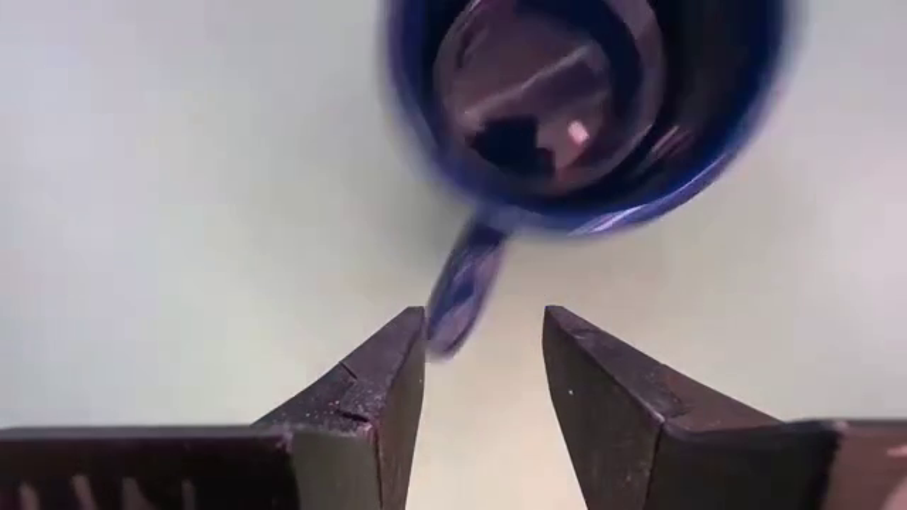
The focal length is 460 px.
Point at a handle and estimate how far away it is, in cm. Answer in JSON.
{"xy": [461, 289], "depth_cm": 15.6}
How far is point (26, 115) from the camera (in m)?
0.237
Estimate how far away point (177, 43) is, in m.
0.222
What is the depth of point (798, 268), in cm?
21.5
